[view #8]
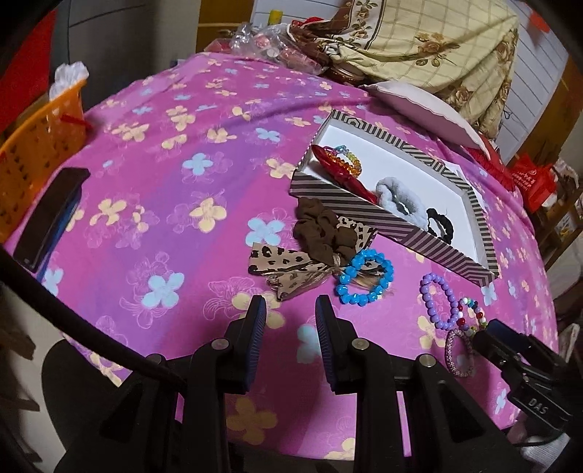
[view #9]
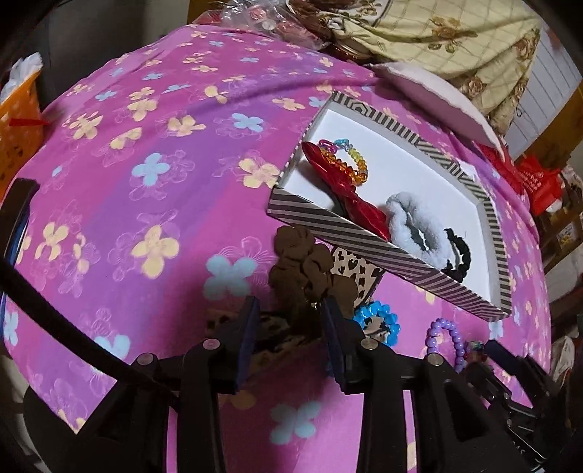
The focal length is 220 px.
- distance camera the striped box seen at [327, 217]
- Somewhere near 15.9 cm.
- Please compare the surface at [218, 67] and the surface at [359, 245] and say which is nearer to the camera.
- It's the surface at [359, 245].
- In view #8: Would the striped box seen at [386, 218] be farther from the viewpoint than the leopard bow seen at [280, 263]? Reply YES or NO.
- YES
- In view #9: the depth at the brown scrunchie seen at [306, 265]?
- Looks like 14.9 cm.
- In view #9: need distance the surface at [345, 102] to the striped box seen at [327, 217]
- Looks like 22.8 cm.
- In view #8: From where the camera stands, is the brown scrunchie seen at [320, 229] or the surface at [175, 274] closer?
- The surface at [175, 274], it seems.
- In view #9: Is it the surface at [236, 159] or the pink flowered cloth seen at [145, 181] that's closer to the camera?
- The pink flowered cloth seen at [145, 181] is closer to the camera.
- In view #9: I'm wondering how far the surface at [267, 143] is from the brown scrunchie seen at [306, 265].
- Approximately 15.1 cm.
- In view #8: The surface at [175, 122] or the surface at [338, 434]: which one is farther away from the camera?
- The surface at [175, 122] is deeper.
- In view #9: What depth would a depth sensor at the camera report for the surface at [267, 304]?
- Close to 15.5 cm.
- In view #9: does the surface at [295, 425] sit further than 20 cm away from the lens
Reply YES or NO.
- NO
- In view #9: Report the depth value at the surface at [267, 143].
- The depth is 22.7 cm.
